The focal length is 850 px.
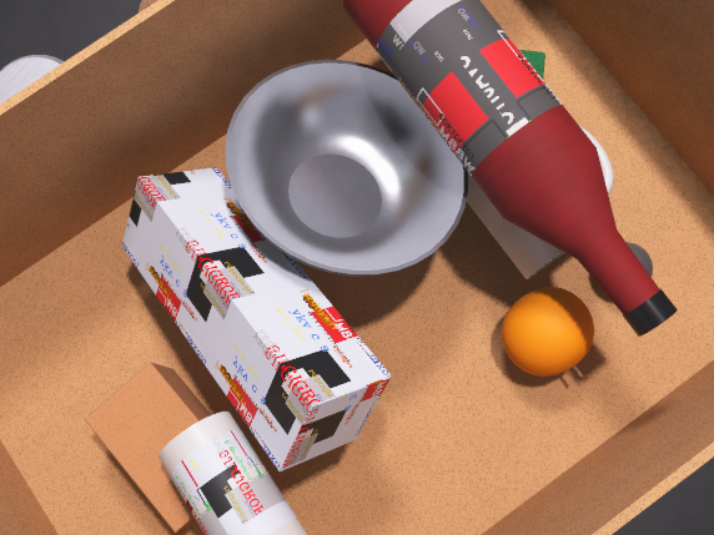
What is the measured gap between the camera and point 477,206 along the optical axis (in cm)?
63.4

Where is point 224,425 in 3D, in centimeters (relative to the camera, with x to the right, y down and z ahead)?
(-8.8, 10.6, 56.5)

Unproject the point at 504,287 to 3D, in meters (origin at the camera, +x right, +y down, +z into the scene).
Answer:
(0.121, 0.016, 0.692)

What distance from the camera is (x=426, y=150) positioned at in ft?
2.09

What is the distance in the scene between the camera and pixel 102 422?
61.2 cm

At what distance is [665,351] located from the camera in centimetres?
67.8

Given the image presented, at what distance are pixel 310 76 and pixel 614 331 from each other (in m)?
0.31

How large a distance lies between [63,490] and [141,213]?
239 mm

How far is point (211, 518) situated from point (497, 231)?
0.29 metres

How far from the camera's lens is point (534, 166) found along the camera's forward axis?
1.750 ft

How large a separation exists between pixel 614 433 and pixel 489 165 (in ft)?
0.85

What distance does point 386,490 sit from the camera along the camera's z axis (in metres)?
0.66

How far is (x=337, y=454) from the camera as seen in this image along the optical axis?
0.67m

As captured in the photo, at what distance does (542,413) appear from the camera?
67.2cm

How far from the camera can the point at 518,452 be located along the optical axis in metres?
0.67

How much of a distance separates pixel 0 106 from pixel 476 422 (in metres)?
0.41

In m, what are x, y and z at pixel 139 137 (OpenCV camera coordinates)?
(-0.163, -0.097, 0.634)

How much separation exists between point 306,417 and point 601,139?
1.225ft
